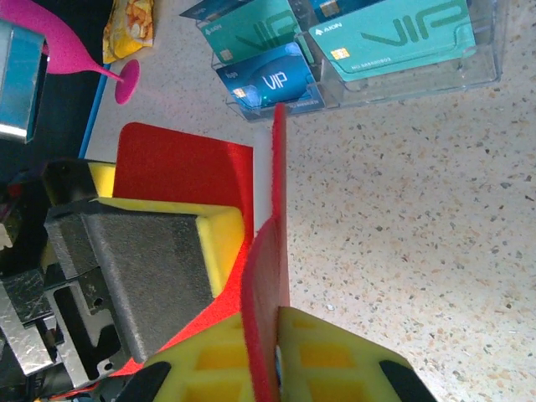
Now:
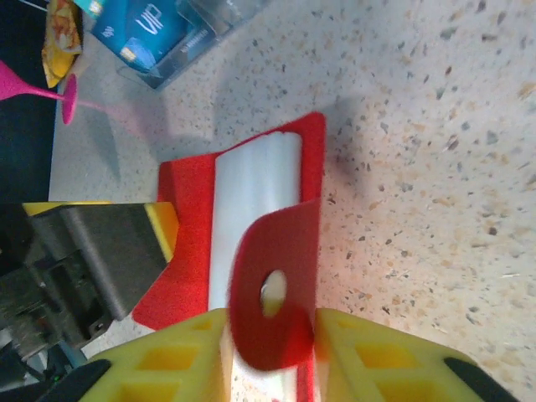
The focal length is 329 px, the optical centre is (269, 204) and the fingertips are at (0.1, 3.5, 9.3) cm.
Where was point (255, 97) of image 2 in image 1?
[352, 167]
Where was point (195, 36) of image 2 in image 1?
[307, 102]
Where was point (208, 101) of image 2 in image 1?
[304, 152]
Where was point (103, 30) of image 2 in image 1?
[228, 72]
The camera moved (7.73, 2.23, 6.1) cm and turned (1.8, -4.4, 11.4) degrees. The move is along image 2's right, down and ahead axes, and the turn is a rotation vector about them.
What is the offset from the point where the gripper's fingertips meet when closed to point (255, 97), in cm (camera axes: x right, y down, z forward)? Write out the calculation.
Match in image 1: (352, 167)
Lens distortion: small
Corrected for the turn = (352, 167) rotated by (-1.8, 4.4, -11.4) degrees = (371, 158)
Shift in x = 371 − 255 = 116 px
Pixels from centre = 371 − 269 = 102 px
Depth = (focal length × move right − pixels from centre × move ahead) / shift = (329 × 7.73 − 102 × 6.1) / 116 = (2543.17 − 622.2) / 116 = 1920.97 / 116 = 16.6 cm
Right of the camera = (x − centre x) × depth / focal length = (255 − 269) × 16.6 / 329 = -0.7 cm
Down from the camera = (y − centre y) × depth / focal length = (97 − 204) × 16.6 / 329 = -5.4 cm
From the fingertips = (right, down, depth) − fingertips = (-0.7, -5.4, 16.6) − (0.1, 3.5, 9.3) = (-0.8, -8.9, 7.3) cm
Would closing now pinch that exact spot? no
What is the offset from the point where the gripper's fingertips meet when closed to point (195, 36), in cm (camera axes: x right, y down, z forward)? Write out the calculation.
Match in image 1: (307, 102)
Lens distortion: small
Corrected for the turn = (307, 102) rotated by (-1.8, 4.4, -11.4) degrees = (312, 104)
Shift in x = 312 − 195 = 117 px
Pixels from centre = 312 − 269 = 43 px
Depth = (focal length × move right − pixels from centre × move ahead) / shift = (329 × 7.73 − 43 × 6.1) / 117 = (2543.17 − 262.3) / 117 = 2280.87 / 117 = 19.5 cm
Right of the camera = (x − centre x) × depth / focal length = (195 − 269) × 19.5 / 329 = -4.4 cm
Down from the camera = (y − centre y) × depth / focal length = (36 − 204) × 19.5 / 329 = -10.0 cm
From the fingertips = (right, down, depth) − fingertips = (-4.4, -10.0, 19.5) − (0.1, 3.5, 9.3) = (-4.5, -13.5, 10.2) cm
Would closing now pinch that exact spot? no
